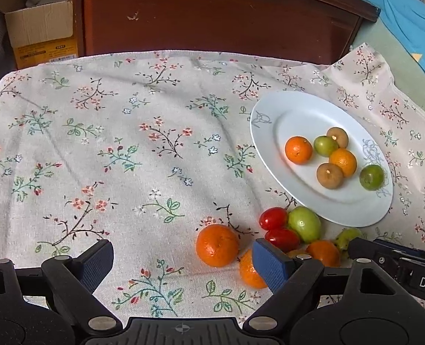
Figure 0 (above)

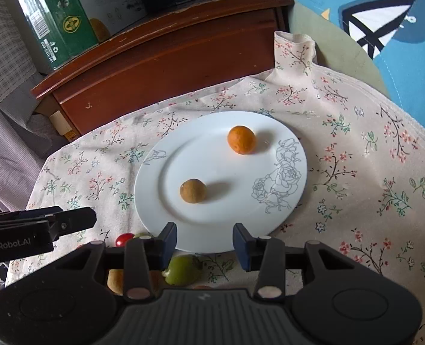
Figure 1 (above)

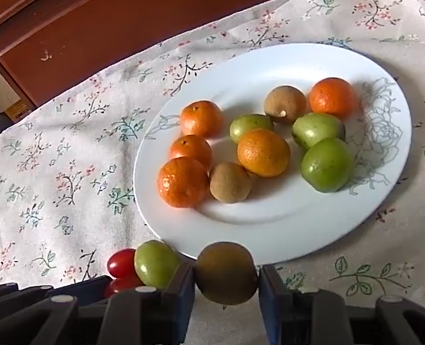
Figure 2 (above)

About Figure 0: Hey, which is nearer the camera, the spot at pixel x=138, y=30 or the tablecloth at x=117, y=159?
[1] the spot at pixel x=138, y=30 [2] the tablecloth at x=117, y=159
2
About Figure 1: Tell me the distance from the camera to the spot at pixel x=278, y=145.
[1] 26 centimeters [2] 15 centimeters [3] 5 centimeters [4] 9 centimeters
1
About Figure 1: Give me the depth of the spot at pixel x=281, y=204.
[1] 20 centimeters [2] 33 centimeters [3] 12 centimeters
1
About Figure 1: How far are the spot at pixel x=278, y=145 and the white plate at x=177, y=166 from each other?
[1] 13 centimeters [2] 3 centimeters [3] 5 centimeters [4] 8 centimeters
1
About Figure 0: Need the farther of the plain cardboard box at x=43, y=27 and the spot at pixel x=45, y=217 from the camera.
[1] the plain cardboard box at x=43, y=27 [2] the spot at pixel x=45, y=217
1
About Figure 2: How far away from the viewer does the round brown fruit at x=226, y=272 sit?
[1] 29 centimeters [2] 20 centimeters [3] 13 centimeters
3
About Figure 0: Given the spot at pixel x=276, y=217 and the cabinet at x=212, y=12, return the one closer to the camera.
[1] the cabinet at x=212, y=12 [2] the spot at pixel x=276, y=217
2
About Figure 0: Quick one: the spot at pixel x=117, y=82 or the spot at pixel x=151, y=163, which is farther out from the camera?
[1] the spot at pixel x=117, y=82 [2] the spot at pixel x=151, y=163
1
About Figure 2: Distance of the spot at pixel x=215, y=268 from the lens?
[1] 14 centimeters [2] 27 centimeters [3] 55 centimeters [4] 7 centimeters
1
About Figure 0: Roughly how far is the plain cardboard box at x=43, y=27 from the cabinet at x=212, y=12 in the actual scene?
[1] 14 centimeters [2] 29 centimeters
2
